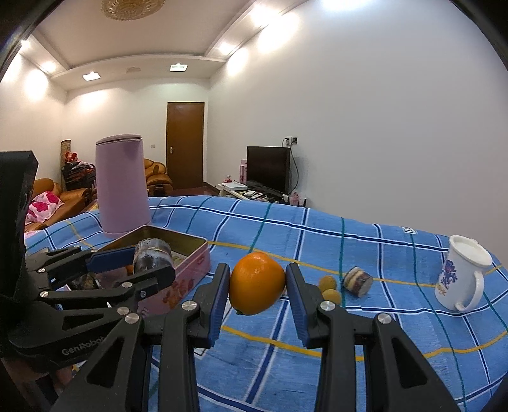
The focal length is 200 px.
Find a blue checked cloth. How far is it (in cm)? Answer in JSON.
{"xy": [258, 366], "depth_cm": 14.1}
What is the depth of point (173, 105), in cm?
353.5
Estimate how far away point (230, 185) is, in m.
2.400
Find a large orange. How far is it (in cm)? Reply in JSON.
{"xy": [258, 279], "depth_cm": 10.6}
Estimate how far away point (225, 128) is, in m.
3.129
